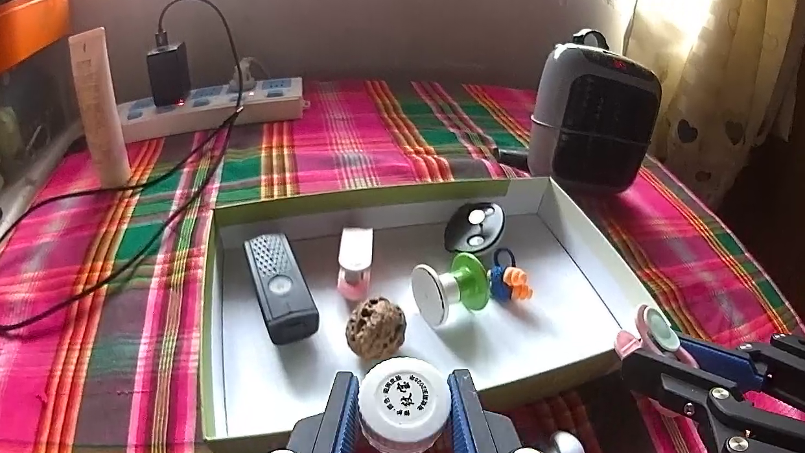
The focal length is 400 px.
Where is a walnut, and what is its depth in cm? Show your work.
Pixel: (375, 318)
Opposite edges: (354, 352), (399, 307)
Span in the image = √((399 − 354)² + (352 − 307)²) = 64 px
True span ≈ 3.1 cm
Distance from the camera = focal length × true span / span in the image = 400 × 3.1 / 64 = 19.4 cm
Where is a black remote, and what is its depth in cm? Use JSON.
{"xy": [280, 287], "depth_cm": 19.7}
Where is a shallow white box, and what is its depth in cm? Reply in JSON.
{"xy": [209, 359], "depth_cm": 16.1}
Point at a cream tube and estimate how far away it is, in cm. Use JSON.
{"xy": [98, 106], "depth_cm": 23.5}
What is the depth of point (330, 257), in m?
0.25
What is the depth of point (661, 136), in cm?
64.8
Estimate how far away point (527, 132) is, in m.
0.43
